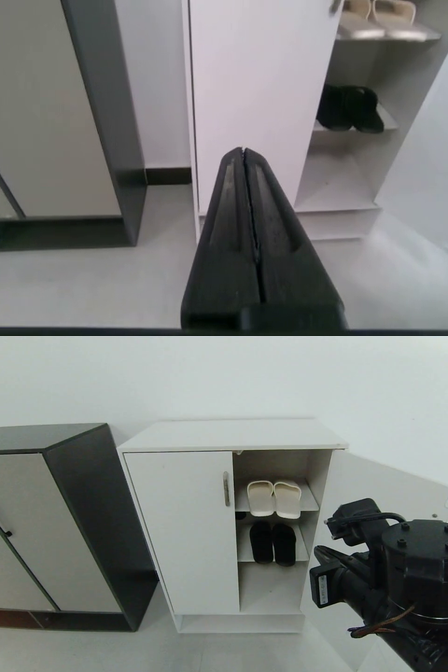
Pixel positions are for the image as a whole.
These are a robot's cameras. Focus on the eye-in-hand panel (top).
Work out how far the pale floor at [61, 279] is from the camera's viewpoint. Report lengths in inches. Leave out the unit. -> 30.0
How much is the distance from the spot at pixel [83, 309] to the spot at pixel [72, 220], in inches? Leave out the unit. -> 8.4
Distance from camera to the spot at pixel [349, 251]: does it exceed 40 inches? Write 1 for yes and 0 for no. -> 0
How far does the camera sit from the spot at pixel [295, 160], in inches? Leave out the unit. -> 26.3
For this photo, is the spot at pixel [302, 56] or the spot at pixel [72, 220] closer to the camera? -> spot at pixel [302, 56]
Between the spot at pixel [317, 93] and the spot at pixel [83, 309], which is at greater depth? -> spot at pixel [83, 309]
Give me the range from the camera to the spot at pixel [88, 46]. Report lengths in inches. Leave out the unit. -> 20.1
